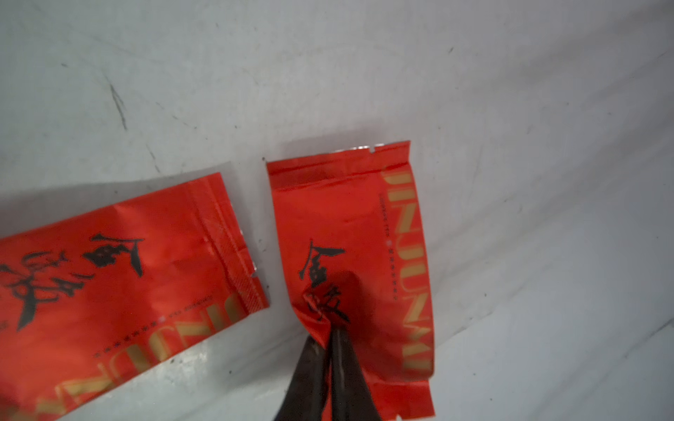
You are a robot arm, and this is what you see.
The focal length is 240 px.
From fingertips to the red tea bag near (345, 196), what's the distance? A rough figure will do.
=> 2 inches
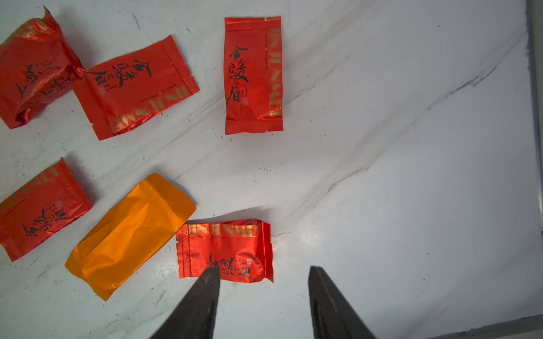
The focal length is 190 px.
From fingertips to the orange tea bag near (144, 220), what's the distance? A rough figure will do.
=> 6 inches
